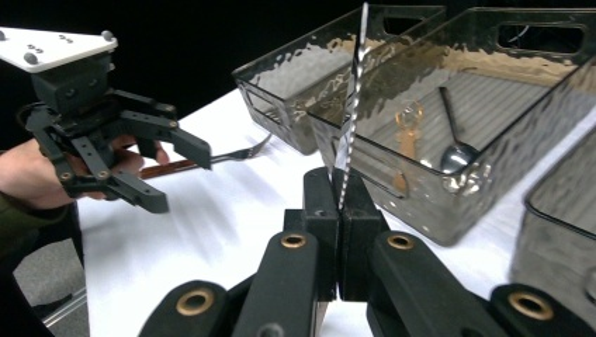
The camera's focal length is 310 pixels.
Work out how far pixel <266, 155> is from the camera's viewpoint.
390 millimeters
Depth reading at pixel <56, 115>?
237 millimeters
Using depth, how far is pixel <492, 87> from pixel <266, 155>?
283 millimeters
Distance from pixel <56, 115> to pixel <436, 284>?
287 millimeters
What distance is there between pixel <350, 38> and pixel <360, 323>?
448 millimeters
